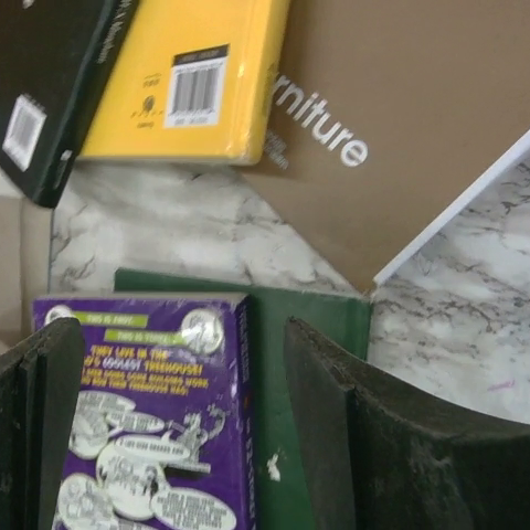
1. Is the purple cartoon-cover book at (158, 469) sitting left or right of the black book at (48, 43) in the photo? Format: JSON
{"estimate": "right"}
2. From the viewpoint of the camera, is the yellow book at (183, 107) to the right or left of the black book at (48, 43)? Format: JSON
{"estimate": "right"}
3. which way does the yellow book at (183, 107) move in the image to get to the purple cartoon-cover book at (158, 469), up or down? Format: JSON
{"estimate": "down"}
4. The black book at (48, 43) remains still. In the picture, must the purple cartoon-cover book at (158, 469) travel down or up to get to it? Format: JSON
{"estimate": "up"}
